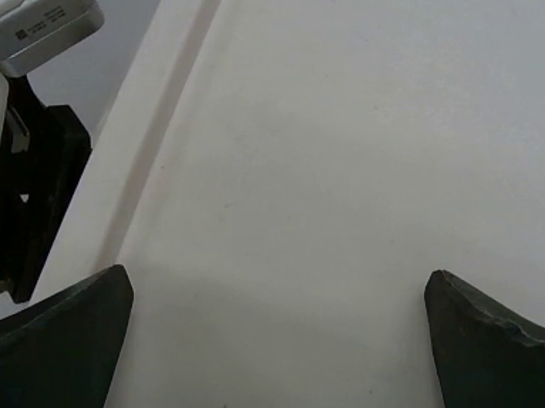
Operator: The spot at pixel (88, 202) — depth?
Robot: That's 6.4 inches.
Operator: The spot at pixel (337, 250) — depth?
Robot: That's 6.2 inches.
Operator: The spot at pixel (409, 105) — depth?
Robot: That's 6.8 inches.
